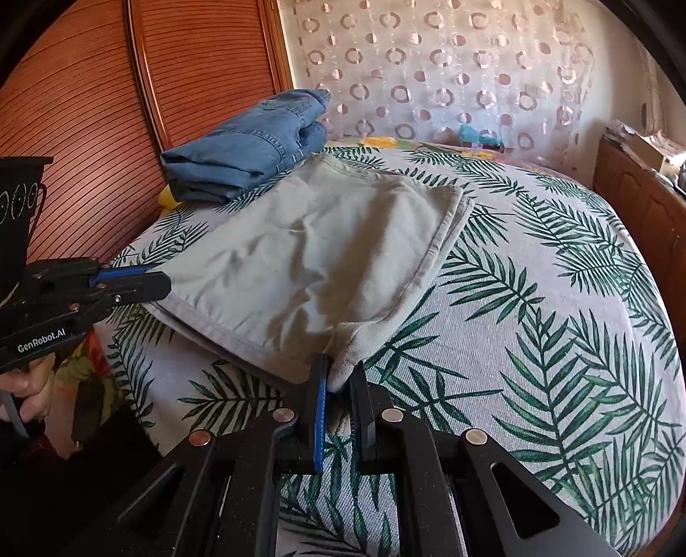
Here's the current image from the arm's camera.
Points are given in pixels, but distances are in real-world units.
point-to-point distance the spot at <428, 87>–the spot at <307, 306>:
2.091 metres
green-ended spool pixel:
can't see any green-ended spool
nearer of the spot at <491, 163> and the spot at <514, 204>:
the spot at <514, 204>
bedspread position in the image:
<537, 301>
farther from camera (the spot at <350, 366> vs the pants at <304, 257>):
the pants at <304, 257>
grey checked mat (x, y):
not found
